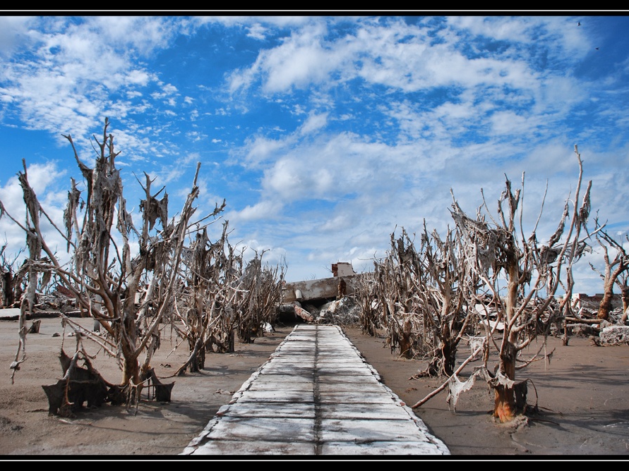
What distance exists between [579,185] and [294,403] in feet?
12.3

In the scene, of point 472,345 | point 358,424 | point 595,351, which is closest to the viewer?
point 358,424

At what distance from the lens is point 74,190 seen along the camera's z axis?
17.9ft

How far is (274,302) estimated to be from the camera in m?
21.9

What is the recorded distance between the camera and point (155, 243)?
564 cm

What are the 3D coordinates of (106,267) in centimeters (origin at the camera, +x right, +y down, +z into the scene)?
(-233, 36, 548)

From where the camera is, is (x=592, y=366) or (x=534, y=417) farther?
(x=592, y=366)

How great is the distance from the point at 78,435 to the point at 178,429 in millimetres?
877

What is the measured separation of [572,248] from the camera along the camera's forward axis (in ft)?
15.1

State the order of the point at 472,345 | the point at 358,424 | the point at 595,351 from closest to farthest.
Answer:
the point at 358,424, the point at 472,345, the point at 595,351

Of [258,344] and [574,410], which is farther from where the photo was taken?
[258,344]

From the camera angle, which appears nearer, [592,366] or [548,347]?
[592,366]

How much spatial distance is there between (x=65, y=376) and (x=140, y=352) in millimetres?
887

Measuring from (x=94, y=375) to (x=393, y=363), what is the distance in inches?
260

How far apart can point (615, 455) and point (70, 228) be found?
5.74 m

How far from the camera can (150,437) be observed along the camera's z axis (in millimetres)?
4427

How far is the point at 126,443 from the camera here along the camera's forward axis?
4.23 metres

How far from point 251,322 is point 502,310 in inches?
465

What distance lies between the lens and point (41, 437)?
169 inches

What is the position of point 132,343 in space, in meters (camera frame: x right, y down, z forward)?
(-2.10, 1.24, 5.64)

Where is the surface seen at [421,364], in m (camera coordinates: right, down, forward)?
(2.19, 2.66, 9.98)

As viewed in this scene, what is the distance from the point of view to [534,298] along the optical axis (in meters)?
5.86

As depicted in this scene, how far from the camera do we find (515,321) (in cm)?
502
